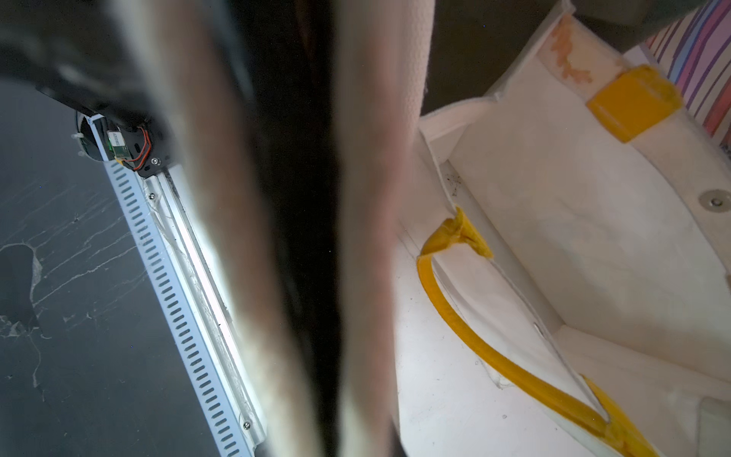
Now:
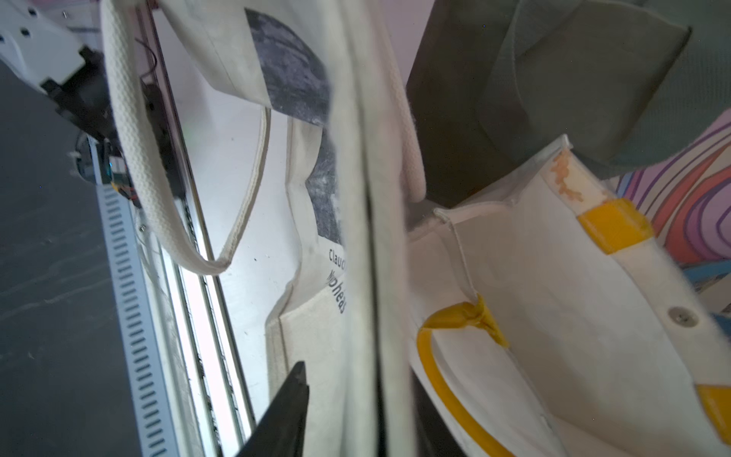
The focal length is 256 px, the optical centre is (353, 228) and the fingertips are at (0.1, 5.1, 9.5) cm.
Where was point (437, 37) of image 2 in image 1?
out of view
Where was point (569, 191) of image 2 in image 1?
[574, 72]
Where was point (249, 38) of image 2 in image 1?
out of view
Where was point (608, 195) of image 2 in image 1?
[624, 66]
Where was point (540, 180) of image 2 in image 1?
[538, 65]
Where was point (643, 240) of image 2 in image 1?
[669, 114]
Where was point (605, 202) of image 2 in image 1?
[620, 76]
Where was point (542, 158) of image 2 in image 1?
[539, 35]
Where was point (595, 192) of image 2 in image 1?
[607, 65]
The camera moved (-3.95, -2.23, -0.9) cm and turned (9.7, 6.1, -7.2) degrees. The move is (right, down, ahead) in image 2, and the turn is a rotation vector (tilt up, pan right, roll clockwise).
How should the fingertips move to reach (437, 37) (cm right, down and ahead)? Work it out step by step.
In image 1: out of view, so can't triangulate
Depth by eye ~ 23.0 cm
Right of the camera ~ 7.6 cm
Down from the camera ~ -16.0 cm
Offset = (right, down, depth) - fingertips = (7.6, -16.0, 23.0) - (0.1, 5.1, 9.5) = (7.5, -21.1, 13.5) cm
If I closed now, would that point be between the fingertips? no
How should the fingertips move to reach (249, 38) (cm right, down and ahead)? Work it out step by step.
In image 1: out of view, so can't triangulate
Depth by eye ~ 11.7 cm
Right of the camera ~ -4.8 cm
Down from the camera ~ -8.1 cm
Offset = (right, down, depth) - fingertips = (-4.8, -8.1, 11.7) - (0.1, 5.1, 9.5) = (-4.9, -13.2, 2.2) cm
If I closed now, would that point be between the fingertips? no
